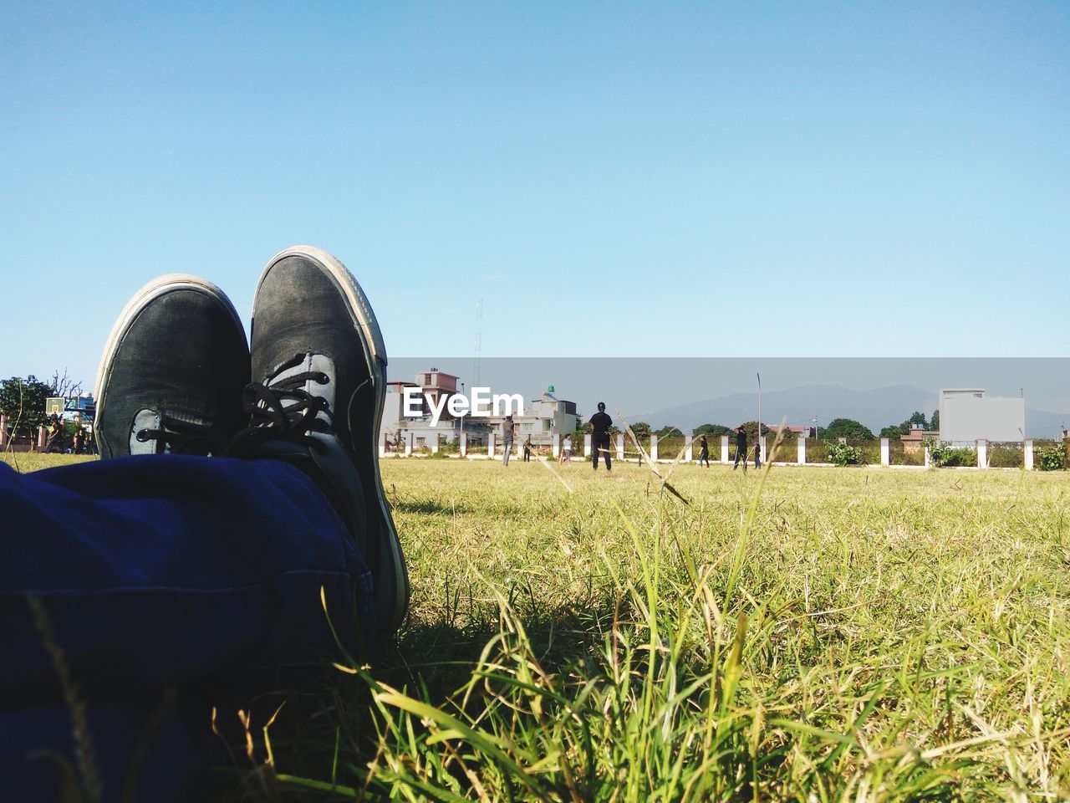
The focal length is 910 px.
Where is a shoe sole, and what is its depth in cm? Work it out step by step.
Position in the image: (379, 381)
Edges: (321, 248), (405, 615)
Span in pixels = √((405 - 321)² + (615 - 248)²) = 376 px
Physical span ≈ 27.2 cm
Distance from the camera = focal length × physical span / span in pixels = 910 × 27.2 / 376 = 65.8 cm
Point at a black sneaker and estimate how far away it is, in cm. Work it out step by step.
Position in the image: (327, 402)
Edges: (285, 252), (388, 634)
Span in pixels = √((388 - 285)² + (634 - 252)²) = 396 px
Physical span ≈ 27.0 cm
Distance from the camera = focal length × physical span / span in pixels = 910 × 27.0 / 396 = 62.0 cm
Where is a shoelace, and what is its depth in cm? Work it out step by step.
Position in the image: (282, 411)
Edges: (225, 452), (329, 377)
Span in pixels = √((329 - 225)² + (452 - 377)²) = 128 px
Physical span ≈ 8.3 cm
Distance from the camera = focal length × physical span / span in pixels = 910 × 8.3 / 128 = 59.0 cm
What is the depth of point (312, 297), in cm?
66.9
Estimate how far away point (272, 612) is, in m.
0.494
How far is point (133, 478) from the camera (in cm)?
49.8
